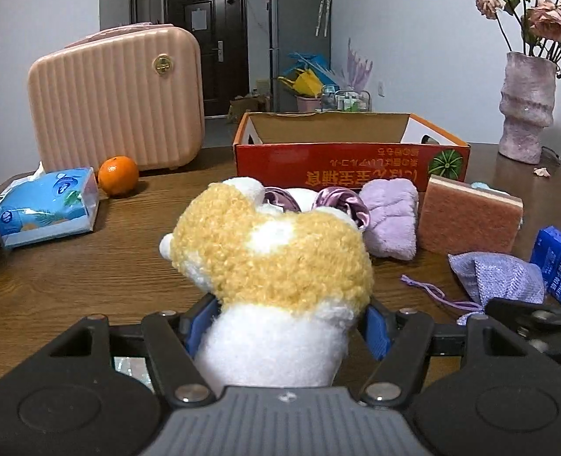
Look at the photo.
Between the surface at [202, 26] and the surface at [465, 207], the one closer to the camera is the surface at [465, 207].
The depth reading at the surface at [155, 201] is 43.2cm.
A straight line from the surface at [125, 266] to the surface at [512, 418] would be 33.0cm long.
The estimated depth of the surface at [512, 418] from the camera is 4.2cm.
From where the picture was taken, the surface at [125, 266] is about 30.4cm away.
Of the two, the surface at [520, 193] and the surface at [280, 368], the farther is the surface at [520, 193].
